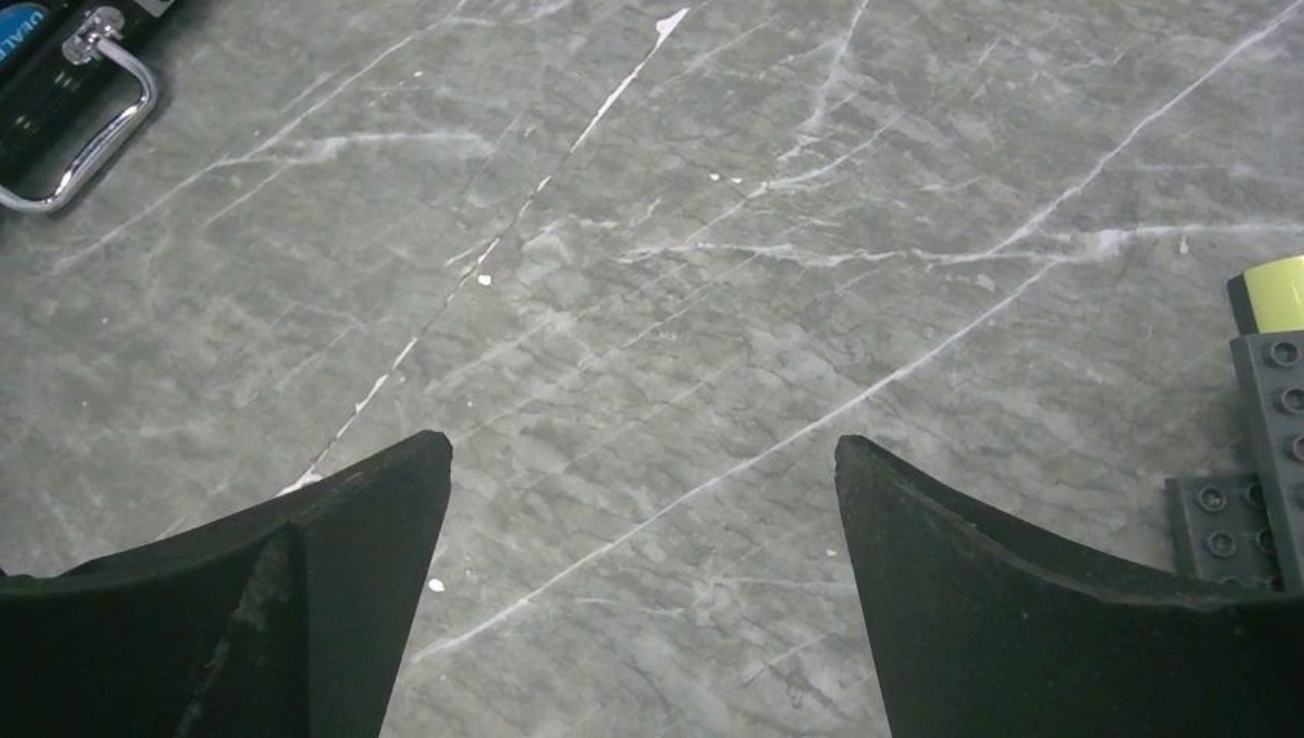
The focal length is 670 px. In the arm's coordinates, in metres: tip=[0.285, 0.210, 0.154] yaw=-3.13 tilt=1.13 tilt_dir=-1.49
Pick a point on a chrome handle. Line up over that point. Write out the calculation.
Chrome handle: at (93, 45)
Spot straight below the gripper: (698, 494)
Error right in the picture ≈ -0.314 m
Error up in the picture ≈ 0.232 m
Picture right, in the arm's axes = (cos(yaw), sin(yaw)) = (cos(-3.13), sin(-3.13)) = (-1.000, -0.012)
Picture up, in the arm's axes = (-sin(yaw), cos(yaw)) = (0.012, -1.000)
Move = error right × picture right + error up × picture up = -0.314 × (-1.000, -0.012) + 0.232 × (0.012, -1.000) = (0.317, -0.228) m
Goal = tip + move = (0.285, 0.210) + (0.317, -0.228) = (0.602, -0.018) m
Length of the move = √(0.317² + (-0.228)²) = 0.390 m
Already lined up (within 0.02 m)? 0.390 ≥ 0.02, so no
